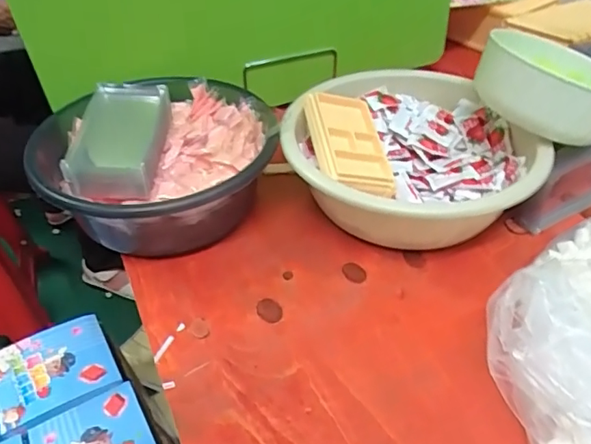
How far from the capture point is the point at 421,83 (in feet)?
2.278

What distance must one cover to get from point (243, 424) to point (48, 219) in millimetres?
1315

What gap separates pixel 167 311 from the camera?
20.31 inches

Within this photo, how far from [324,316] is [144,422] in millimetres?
353

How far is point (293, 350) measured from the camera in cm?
48.3

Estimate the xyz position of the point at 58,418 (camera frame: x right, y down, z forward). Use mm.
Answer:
(-324, 268, 718)

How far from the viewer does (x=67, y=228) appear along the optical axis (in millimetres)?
1569

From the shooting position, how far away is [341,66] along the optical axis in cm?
81.8

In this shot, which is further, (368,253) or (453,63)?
(453,63)

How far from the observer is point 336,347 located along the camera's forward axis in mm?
486

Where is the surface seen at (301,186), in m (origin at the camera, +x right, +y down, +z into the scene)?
(0.007, -0.046, 0.667)

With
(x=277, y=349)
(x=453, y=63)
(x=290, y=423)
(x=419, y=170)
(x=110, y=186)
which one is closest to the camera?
(x=290, y=423)

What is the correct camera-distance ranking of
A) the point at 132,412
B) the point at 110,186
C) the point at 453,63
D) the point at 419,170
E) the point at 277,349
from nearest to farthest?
the point at 277,349, the point at 110,186, the point at 419,170, the point at 132,412, the point at 453,63

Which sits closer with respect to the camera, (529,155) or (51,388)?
(529,155)

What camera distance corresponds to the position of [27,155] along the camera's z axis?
541 mm

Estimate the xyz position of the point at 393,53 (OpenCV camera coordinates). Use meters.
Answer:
(0.150, -0.257, 0.803)

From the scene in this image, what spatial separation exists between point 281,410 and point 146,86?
15.09 inches

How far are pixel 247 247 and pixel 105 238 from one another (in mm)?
149

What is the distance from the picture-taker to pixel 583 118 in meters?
0.507

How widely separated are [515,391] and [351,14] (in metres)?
0.445

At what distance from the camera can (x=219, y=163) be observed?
1.933 ft

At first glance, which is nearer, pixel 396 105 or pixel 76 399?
pixel 396 105

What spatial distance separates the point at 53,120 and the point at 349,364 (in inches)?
18.17
